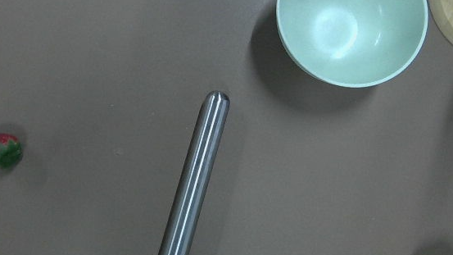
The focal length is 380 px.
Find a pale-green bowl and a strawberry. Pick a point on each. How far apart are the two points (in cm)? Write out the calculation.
Pale-green bowl: at (351, 6), depth ≈ 37.4 cm
Strawberry: at (2, 149), depth ≈ 33.4 cm
Gap across the image ≈ 35.0 cm
Depth gap = 37.4 - 33.4 = 4.0 cm
Total distance = sqrt(gap across the image^2 + depth gap^2) = sqrt(35.0^2 + 4.0^2) = 35.2 cm
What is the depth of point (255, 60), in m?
0.38
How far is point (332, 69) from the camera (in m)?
0.36
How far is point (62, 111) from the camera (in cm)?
36.6
